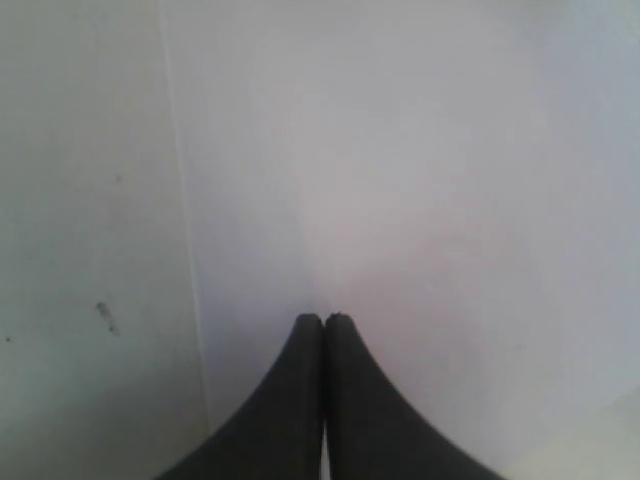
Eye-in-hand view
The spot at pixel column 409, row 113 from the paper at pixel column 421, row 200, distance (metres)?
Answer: 0.030 m.
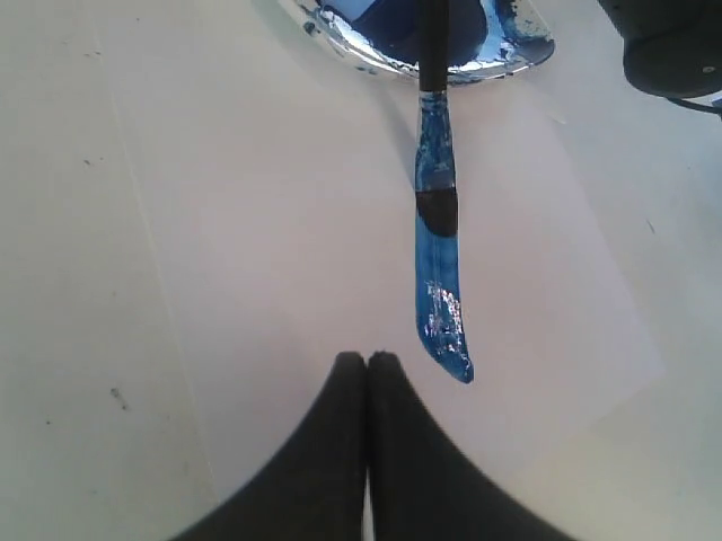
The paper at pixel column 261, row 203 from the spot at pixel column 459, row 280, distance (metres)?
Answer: 0.102 m.
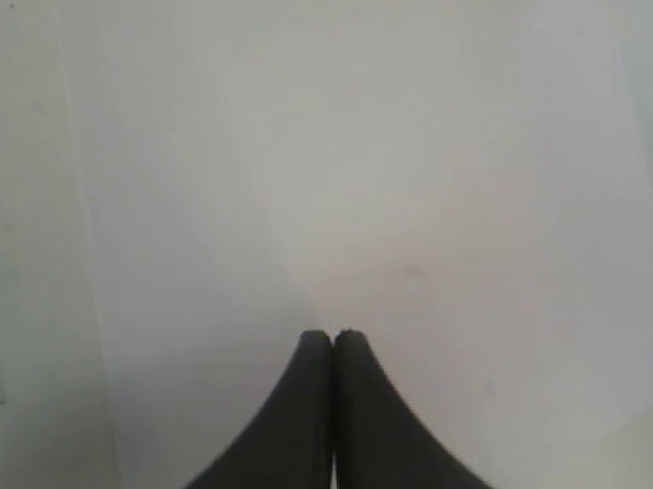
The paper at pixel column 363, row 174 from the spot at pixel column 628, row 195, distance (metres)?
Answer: 0.175 m.
